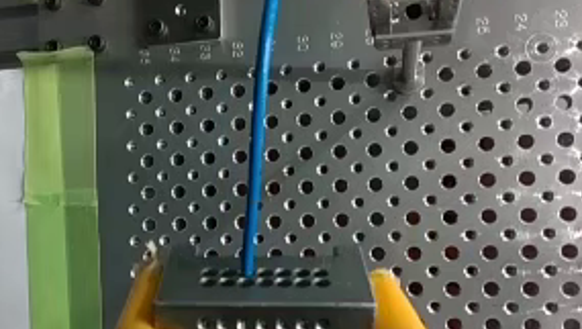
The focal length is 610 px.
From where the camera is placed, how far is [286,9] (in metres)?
0.372

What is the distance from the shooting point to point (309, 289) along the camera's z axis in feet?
0.371

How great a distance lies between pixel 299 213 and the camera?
364 millimetres

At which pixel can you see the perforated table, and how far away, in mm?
[534,246], 343 mm

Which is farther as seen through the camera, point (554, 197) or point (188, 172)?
point (188, 172)

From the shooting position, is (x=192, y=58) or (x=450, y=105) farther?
(x=192, y=58)

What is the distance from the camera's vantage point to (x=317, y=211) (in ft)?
1.190

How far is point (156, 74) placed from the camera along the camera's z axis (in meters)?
0.384

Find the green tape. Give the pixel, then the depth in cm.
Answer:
(62, 144), 39.2 cm

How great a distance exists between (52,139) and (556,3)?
310 mm

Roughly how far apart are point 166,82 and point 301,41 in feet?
0.286

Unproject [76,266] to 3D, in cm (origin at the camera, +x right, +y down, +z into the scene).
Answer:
(-13.8, 6.6, 38.6)

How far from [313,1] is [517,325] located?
217 millimetres

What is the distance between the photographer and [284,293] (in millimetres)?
111

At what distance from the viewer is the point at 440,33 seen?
0.777 feet

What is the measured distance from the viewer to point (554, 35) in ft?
1.140

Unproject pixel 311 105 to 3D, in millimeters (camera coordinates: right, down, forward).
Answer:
(12, -35, 367)

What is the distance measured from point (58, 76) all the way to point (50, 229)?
0.100 meters

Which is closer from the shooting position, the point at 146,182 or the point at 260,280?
the point at 260,280
